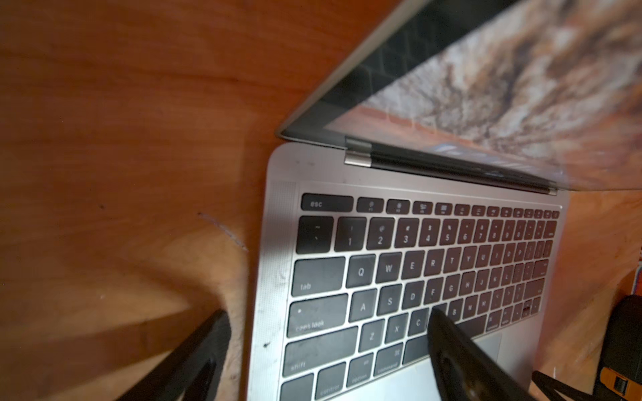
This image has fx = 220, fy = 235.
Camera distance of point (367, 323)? Somewhere near 5 inches.
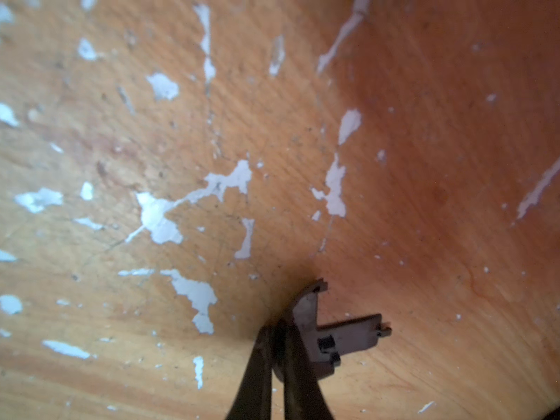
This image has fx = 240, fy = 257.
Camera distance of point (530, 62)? Somewhere near 3 inches.
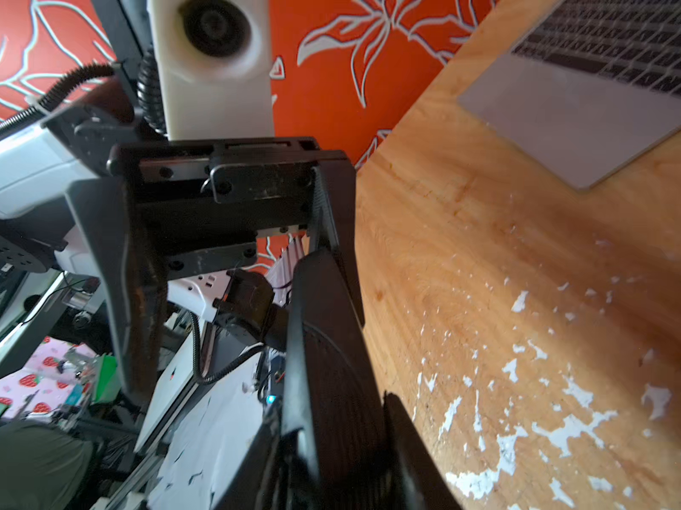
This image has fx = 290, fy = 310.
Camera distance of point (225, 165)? Somewhere near 5 inches.
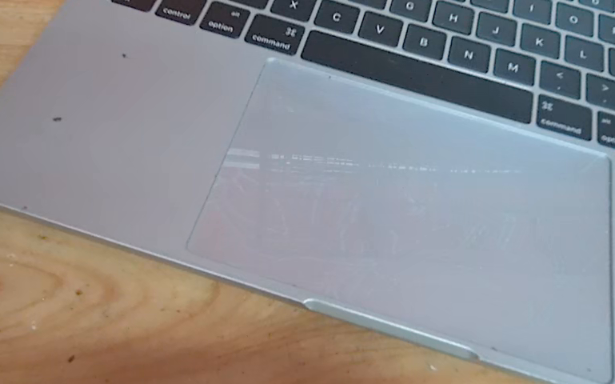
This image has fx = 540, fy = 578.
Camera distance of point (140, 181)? Somewhere near 7 inches.
